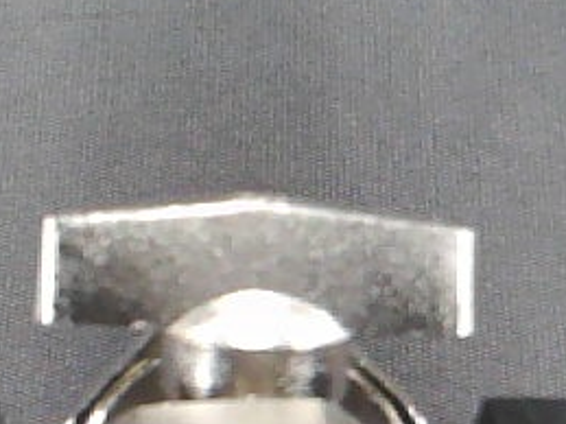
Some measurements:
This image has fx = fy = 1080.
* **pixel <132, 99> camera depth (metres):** 0.386
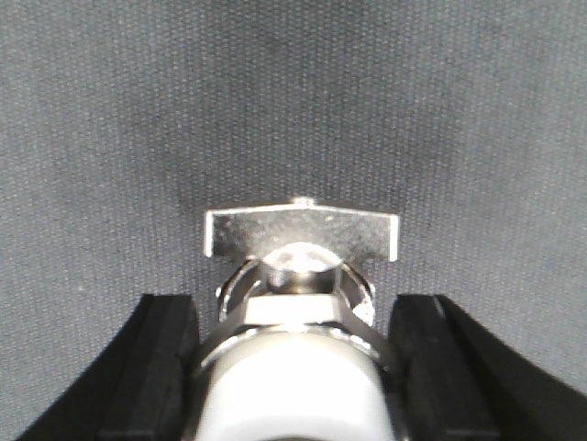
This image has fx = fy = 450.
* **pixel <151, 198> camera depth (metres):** 0.171
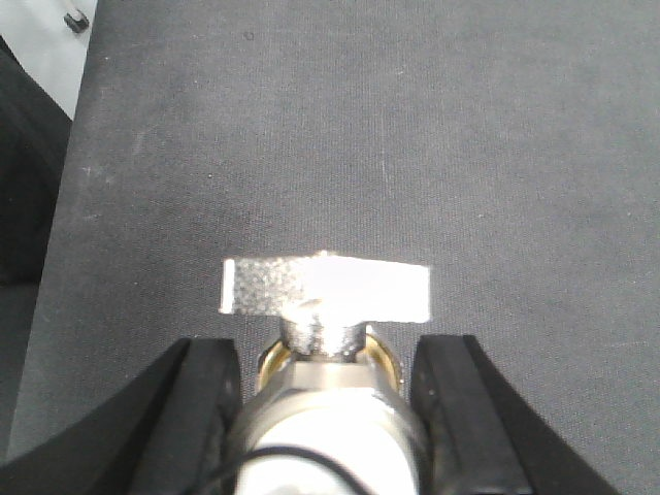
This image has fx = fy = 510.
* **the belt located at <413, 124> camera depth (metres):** 0.389
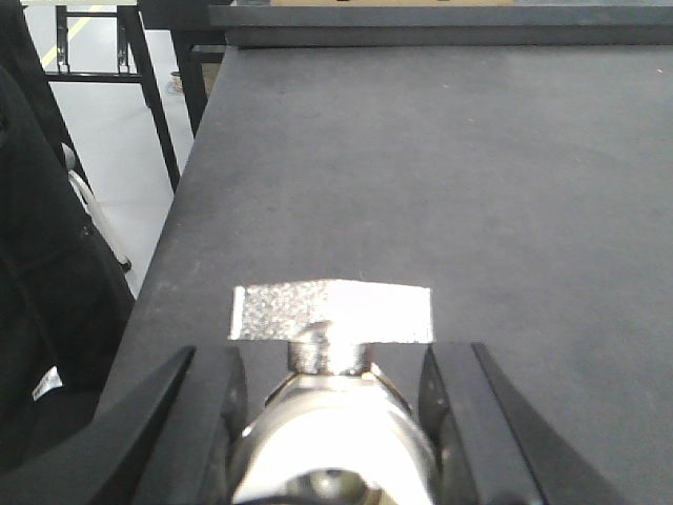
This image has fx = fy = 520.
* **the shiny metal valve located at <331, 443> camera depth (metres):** 0.089
